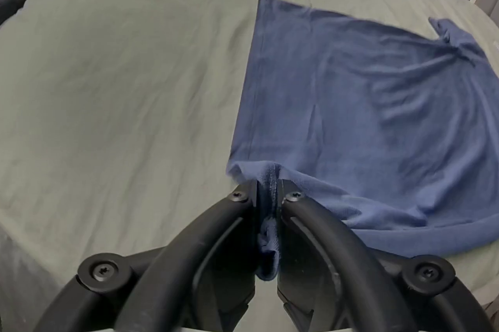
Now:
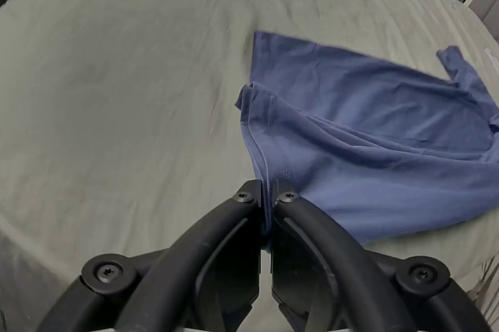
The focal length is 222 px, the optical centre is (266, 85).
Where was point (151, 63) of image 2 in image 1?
[141, 55]
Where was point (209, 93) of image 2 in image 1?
[194, 80]
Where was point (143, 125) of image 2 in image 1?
[127, 109]
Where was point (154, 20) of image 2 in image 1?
[150, 18]
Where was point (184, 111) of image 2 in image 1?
[167, 95]
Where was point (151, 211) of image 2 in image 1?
[123, 190]
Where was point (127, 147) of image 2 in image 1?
[109, 129]
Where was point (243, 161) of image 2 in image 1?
[221, 144]
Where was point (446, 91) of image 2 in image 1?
moved
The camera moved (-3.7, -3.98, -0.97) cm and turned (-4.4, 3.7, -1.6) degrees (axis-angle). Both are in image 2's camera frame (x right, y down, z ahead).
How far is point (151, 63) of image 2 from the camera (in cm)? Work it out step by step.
Match in image 1: (141, 55)
Lens distortion: too large to triangulate
Estimated depth: about 28.1 cm
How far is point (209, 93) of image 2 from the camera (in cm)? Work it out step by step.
Match in image 1: (194, 80)
Lens distortion: small
With the camera's turn undone = (194, 80) rotated by (4.4, -3.7, 1.6) degrees = (178, 60)
Shift in y = 60 - 93 = -33 px
Pixels from centre = 60 - 85 = -25 px
Depth = (focal length * move down - pixels from centre * move ahead) / shift = (222 * (-3.98) - (-25) * (-0.97)) / (-33) = (-883.56 - 24.25) / (-33) = -907.81 / (-33) = 27.5 cm
